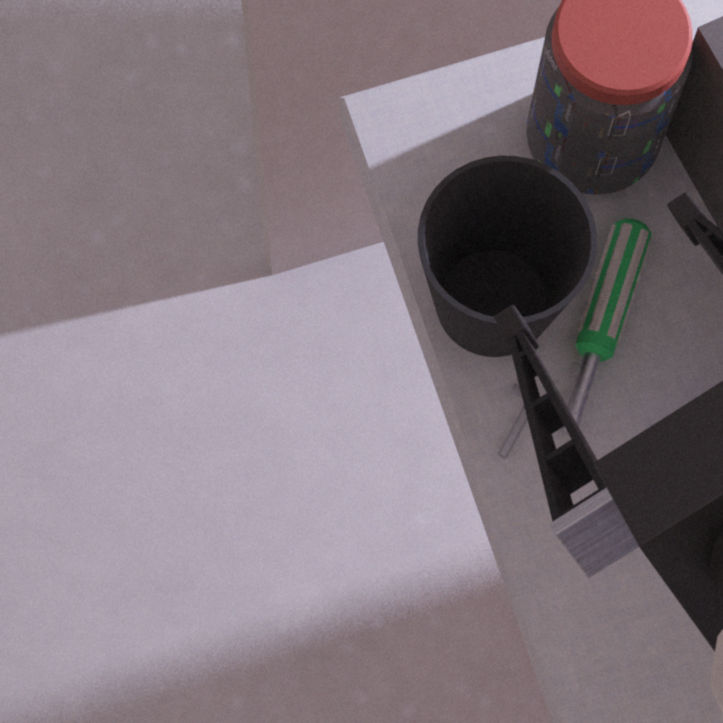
> What's the distance to the screwdriver near (609, 305) from the camera position? (Unit: centimetres) Leave out the unit.
106.8
> Determine whether the point at (31, 181) or the cup near (504, 248) is closer to the camera.
cup near (504, 248)
> Who's closer to the camera, the hex key near (515, 428) or the point at (255, 371)?
hex key near (515, 428)
> What's the depth of the jar near (608, 89) in this frame? (Unit: centimetres) Leave out the unit.
98.9
> Tell me the distance between the camera and the point at (638, 676). (Unit: centimetres) Leave out the unit.
103.2
> Tell me how far into the scene the point at (466, 304) sits, measured from the camera. (Unit: centimetres) Leave out the unit.
108.5
